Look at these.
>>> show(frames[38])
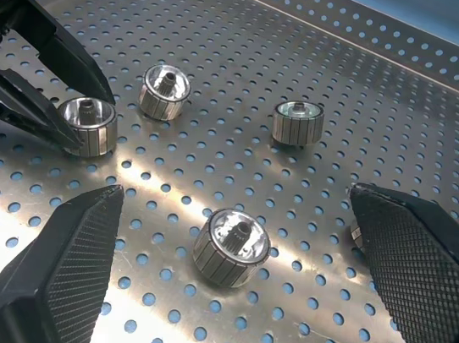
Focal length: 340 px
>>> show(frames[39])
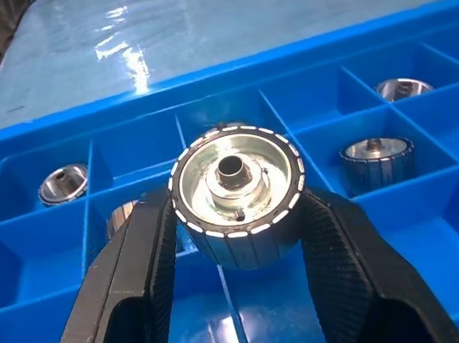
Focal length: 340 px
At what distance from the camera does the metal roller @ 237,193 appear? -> Around 8.6 centimeters
